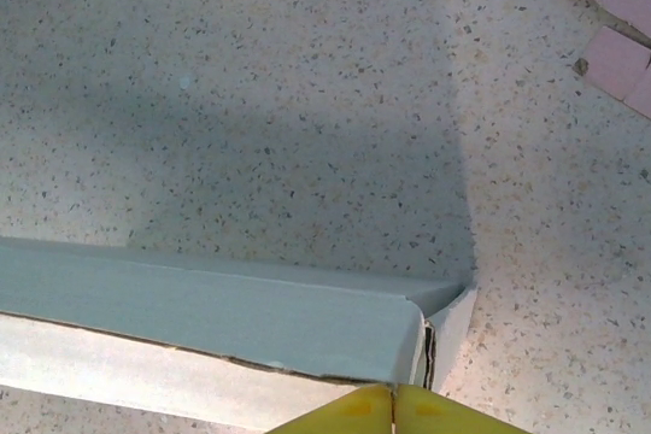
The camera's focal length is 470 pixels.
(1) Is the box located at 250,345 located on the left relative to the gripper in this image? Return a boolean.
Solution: True
